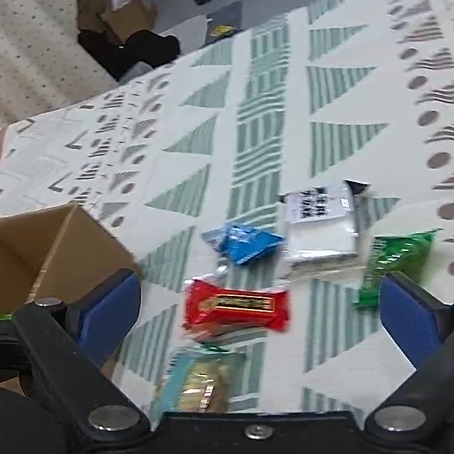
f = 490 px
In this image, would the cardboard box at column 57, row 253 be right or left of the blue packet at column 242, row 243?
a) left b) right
a) left

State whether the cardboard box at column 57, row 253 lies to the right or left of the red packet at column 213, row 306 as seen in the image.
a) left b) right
a) left

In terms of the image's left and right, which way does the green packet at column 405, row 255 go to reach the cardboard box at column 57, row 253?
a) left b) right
a) left

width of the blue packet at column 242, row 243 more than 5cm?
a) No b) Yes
a) No

